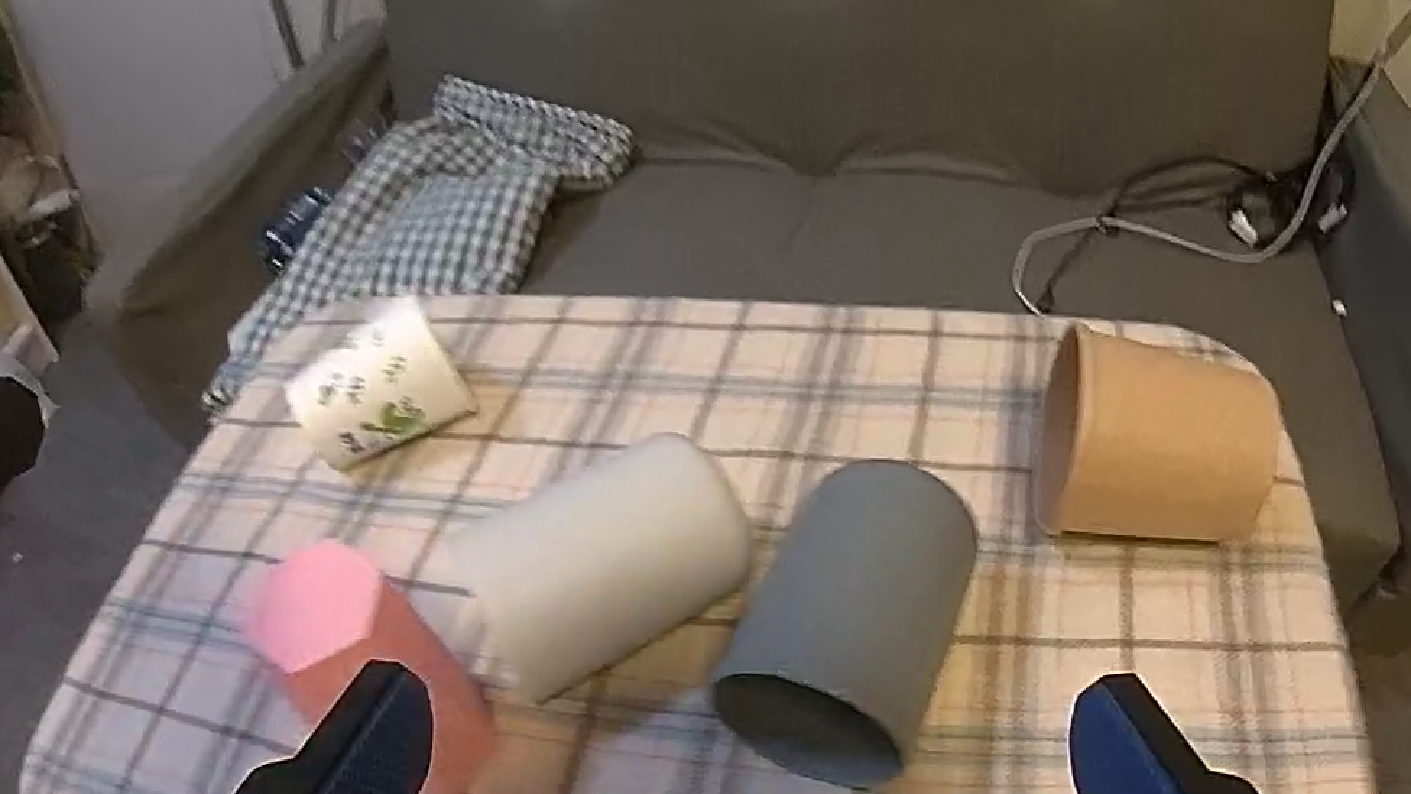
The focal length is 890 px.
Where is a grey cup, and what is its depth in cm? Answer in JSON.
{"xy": [830, 670], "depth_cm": 26.0}
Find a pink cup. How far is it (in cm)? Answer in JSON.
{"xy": [324, 611], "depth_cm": 25.4}
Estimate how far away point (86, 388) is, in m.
1.405
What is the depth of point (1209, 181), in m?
0.892
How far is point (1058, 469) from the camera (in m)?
0.350
